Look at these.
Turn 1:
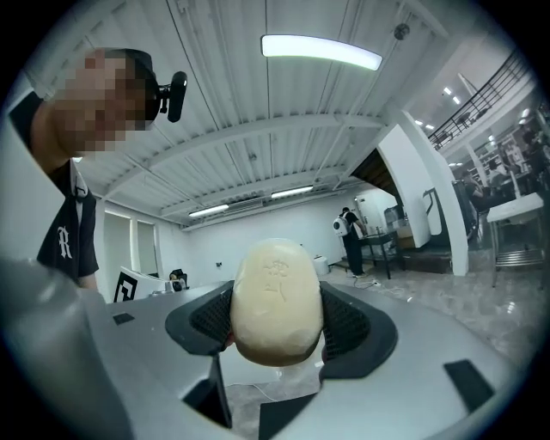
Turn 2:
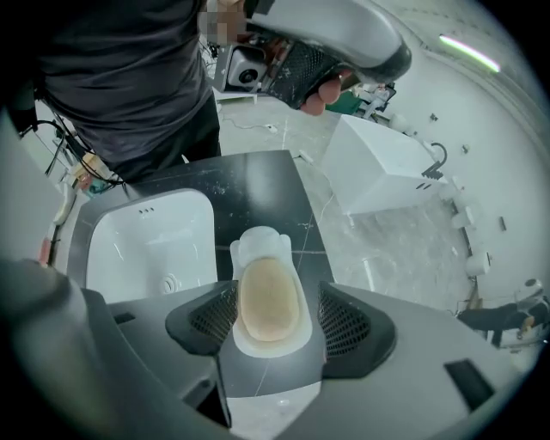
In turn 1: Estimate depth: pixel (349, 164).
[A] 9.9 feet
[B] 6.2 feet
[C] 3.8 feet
[A] 9.9 feet
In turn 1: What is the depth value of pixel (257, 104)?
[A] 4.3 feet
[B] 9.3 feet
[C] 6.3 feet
[A] 4.3 feet
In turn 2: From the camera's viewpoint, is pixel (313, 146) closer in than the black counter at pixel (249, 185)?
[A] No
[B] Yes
[A] No
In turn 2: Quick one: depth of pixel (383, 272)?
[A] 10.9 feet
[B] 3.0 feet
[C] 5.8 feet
[B] 3.0 feet
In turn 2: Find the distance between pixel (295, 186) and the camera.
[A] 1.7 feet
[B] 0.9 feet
[B] 0.9 feet
